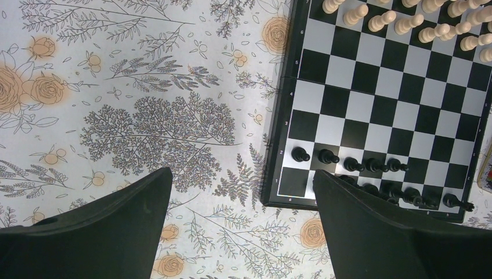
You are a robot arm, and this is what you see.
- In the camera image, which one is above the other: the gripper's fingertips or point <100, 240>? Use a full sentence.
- The gripper's fingertips appear above point <100, 240> in the camera image.
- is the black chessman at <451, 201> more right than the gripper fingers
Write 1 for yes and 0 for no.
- 1
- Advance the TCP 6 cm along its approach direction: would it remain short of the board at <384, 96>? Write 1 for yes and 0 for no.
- 1
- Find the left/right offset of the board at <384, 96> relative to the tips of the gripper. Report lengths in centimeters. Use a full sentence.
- The horizontal offset in the image from the tool tip to the board at <384, 96> is 16.1 cm to the right.
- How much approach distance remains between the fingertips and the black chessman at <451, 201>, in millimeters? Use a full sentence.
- In the pointing direction, the distance still to close between the jaws and the black chessman at <451, 201> is 62 mm.
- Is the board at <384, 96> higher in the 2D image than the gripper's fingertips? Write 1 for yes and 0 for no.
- 1.
